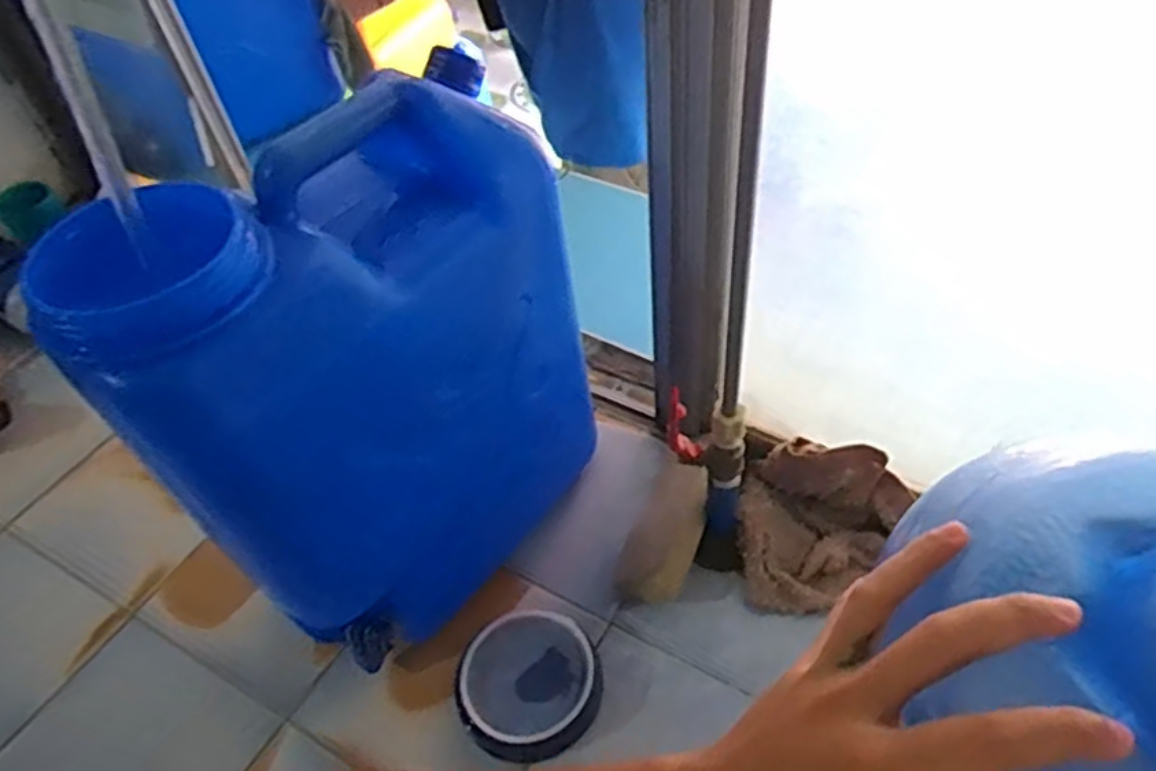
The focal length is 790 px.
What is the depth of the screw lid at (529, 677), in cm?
65.5
